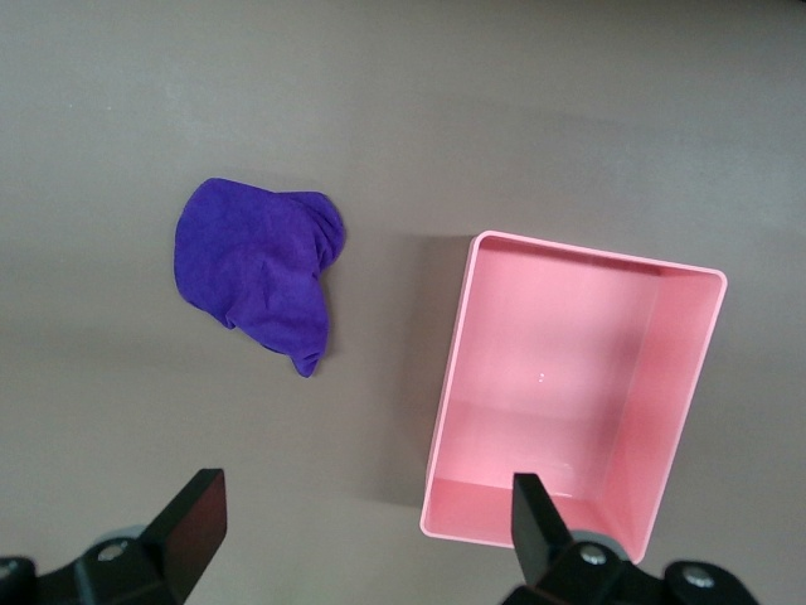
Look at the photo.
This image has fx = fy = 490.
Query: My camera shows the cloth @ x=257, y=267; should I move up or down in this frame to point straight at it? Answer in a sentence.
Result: To aim directly at the cloth @ x=257, y=267, the end effector must shift, in its own camera frame, up.
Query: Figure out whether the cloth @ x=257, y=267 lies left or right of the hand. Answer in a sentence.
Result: For alignment with the cloth @ x=257, y=267, the direction of travel is left.
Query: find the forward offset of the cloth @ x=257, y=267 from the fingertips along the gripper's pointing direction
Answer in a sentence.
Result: In the gripper's forward direction, the gap from the tips to the cloth @ x=257, y=267 measures 0.373 m.
